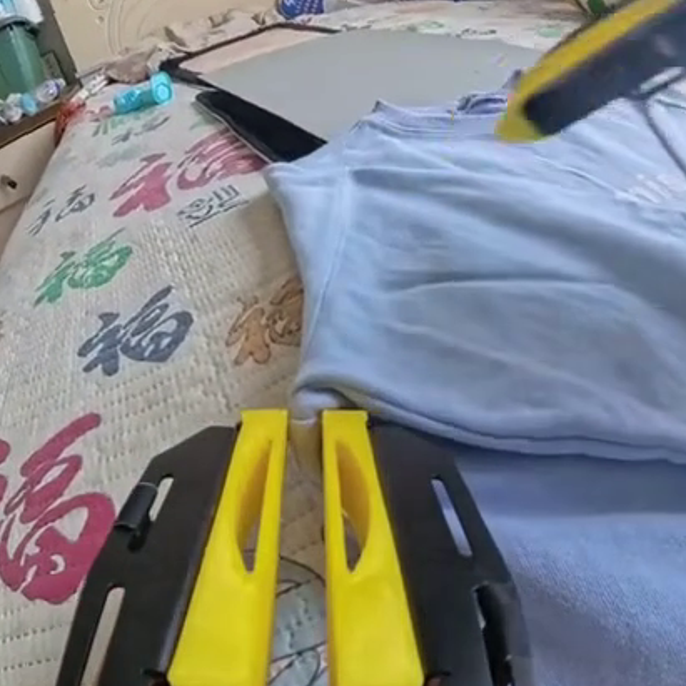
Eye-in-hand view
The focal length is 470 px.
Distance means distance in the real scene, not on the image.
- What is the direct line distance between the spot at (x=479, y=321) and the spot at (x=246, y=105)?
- 97.6 centimeters
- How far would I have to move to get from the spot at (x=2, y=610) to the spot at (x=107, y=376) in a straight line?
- 24.6 centimeters
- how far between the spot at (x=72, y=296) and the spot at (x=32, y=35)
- 289.4 centimeters
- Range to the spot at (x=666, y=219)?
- 42.7 centimeters
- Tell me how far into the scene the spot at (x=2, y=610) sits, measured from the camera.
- 25.3 centimeters
